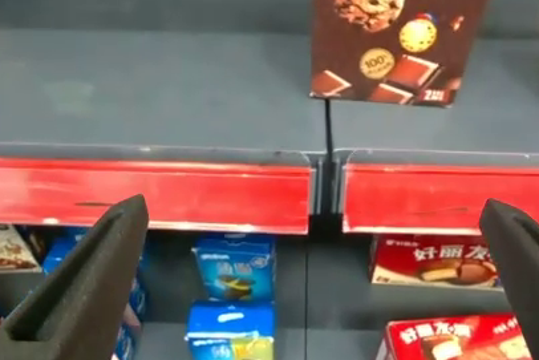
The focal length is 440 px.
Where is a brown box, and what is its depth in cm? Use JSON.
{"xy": [396, 39], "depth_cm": 24.7}
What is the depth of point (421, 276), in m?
0.640
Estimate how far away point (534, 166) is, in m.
0.246
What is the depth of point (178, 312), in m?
0.626
